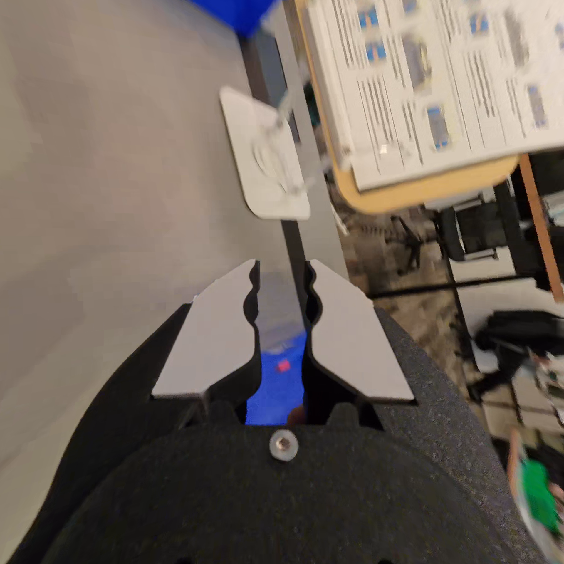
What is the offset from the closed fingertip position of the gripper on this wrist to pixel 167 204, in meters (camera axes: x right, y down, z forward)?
(-0.152, -0.093, 0.170)

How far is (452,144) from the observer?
30.4cm

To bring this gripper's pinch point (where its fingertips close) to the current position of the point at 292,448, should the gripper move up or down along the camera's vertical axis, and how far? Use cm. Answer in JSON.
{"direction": "down", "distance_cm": 4.5}

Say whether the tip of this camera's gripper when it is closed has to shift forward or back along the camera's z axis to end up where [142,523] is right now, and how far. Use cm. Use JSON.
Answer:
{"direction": "back", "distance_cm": 10.4}

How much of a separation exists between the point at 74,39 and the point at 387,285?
2467 mm

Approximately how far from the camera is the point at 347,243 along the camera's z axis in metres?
1.984

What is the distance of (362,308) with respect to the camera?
0.301ft

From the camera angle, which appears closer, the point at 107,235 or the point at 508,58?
the point at 107,235

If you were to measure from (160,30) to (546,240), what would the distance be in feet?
5.026

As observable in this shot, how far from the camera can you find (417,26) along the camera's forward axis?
0.304 meters

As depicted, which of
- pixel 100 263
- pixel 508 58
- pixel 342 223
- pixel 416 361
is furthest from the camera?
pixel 342 223

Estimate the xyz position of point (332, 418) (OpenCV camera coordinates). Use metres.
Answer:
(0.012, 0.033, 0.057)

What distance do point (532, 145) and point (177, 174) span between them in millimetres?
468

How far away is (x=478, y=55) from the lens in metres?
0.304

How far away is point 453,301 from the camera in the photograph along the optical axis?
3.812 metres

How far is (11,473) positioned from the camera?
0.625 feet

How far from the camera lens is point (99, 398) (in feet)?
0.199

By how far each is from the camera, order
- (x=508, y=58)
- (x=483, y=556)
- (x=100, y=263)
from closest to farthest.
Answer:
(x=483, y=556) < (x=100, y=263) < (x=508, y=58)

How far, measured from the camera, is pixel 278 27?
1.820 feet

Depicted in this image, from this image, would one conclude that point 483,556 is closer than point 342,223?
Yes

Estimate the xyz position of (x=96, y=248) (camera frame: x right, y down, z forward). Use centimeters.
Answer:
(-19.9, -3.6, 25.4)

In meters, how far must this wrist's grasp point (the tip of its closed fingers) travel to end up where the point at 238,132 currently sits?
0.374

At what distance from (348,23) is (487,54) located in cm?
18.4

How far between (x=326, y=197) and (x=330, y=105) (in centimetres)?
28.3

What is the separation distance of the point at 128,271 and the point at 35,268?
74mm

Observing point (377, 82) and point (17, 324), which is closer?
point (17, 324)

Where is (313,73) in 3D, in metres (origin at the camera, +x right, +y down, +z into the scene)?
(0.041, -0.276, 0.314)
